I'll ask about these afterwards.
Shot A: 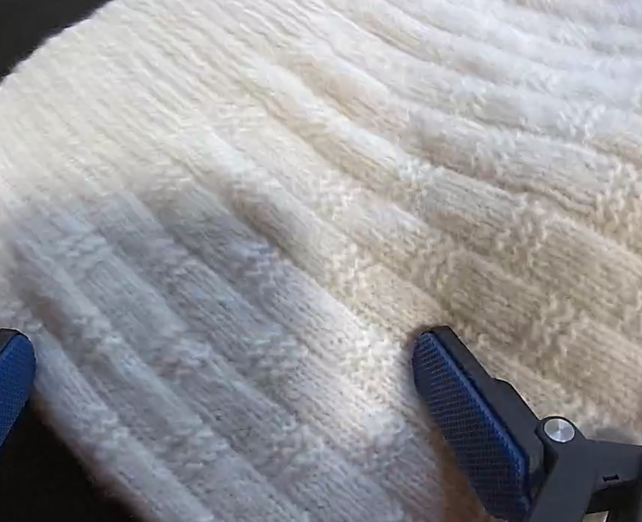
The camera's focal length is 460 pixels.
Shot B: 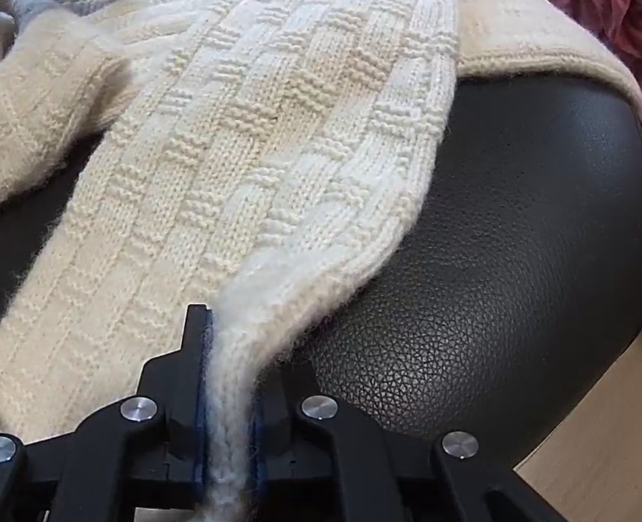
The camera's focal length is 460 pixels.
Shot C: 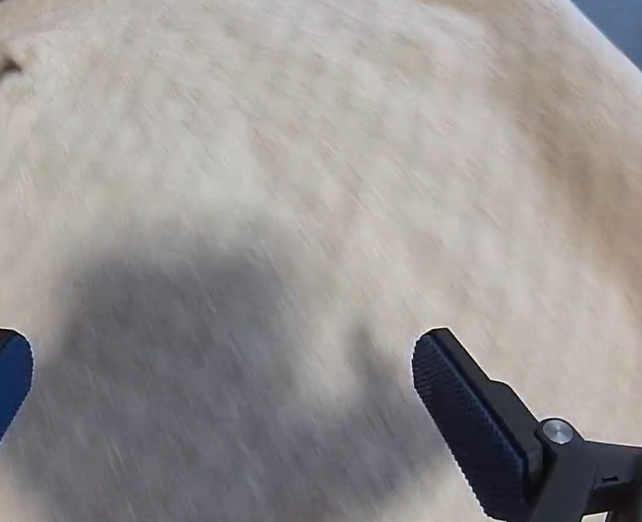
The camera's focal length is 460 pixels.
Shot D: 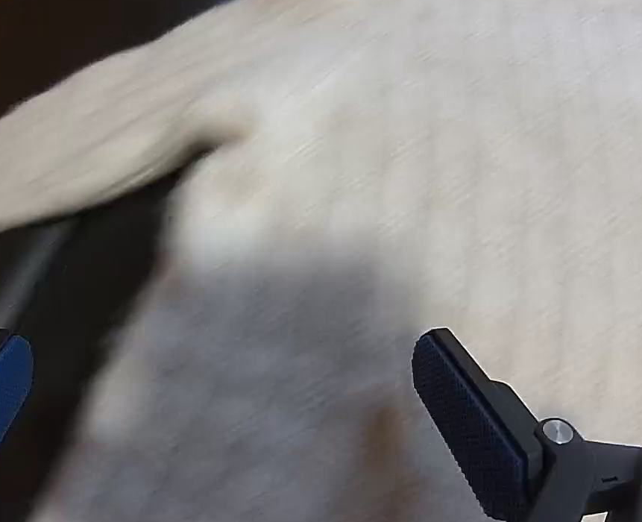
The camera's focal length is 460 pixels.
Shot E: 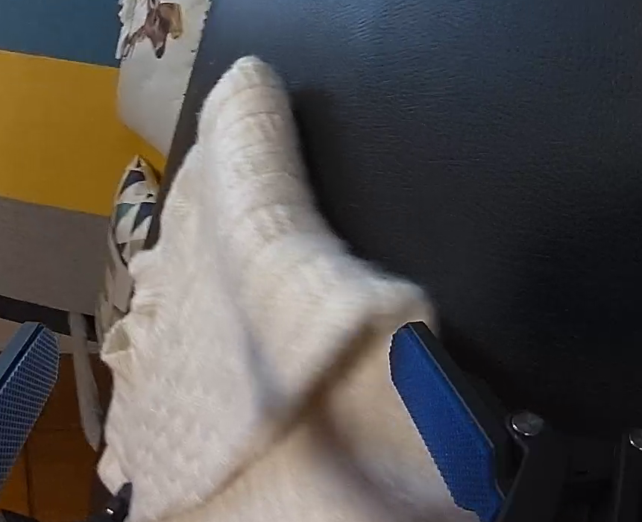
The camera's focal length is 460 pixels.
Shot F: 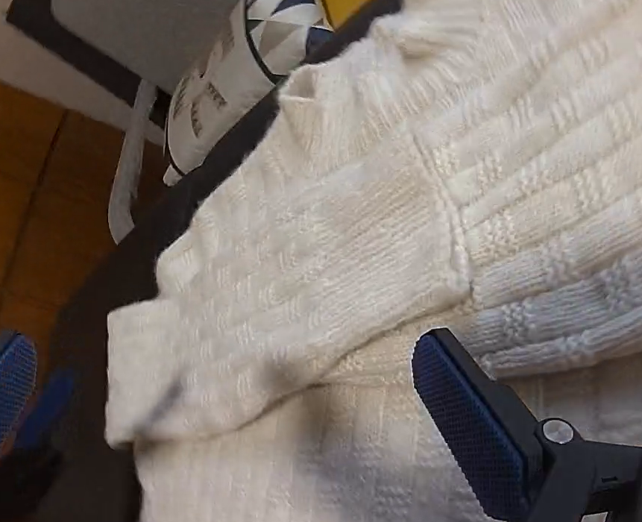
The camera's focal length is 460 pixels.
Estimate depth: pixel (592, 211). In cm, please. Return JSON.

{"answer_cm": 12.6}

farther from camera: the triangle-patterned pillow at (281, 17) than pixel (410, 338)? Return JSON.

{"answer": true}

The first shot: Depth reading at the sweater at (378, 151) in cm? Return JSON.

{"answer_cm": 12.5}

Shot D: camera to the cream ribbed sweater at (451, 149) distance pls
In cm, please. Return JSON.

{"answer_cm": 16.4}

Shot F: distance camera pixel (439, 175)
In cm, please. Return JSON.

{"answer_cm": 18.3}

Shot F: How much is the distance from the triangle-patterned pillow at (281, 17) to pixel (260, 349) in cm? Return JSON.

{"answer_cm": 61.0}

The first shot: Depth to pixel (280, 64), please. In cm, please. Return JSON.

{"answer_cm": 13.4}

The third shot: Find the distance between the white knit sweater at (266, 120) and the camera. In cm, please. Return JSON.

{"answer_cm": 19.6}

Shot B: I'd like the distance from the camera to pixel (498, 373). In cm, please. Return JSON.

{"answer_cm": 12.8}

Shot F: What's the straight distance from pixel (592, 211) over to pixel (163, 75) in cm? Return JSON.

{"answer_cm": 112.3}

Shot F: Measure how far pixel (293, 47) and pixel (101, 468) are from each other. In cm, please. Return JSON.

{"answer_cm": 64.0}

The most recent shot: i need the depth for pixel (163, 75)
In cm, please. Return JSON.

{"answer_cm": 103.8}

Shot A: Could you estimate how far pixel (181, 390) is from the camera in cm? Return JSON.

{"answer_cm": 10.5}

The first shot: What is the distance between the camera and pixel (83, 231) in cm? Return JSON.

{"answer_cm": 11.4}

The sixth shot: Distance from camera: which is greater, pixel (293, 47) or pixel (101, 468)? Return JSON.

{"answer": "pixel (293, 47)"}

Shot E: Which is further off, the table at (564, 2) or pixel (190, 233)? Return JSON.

{"answer": "pixel (190, 233)"}

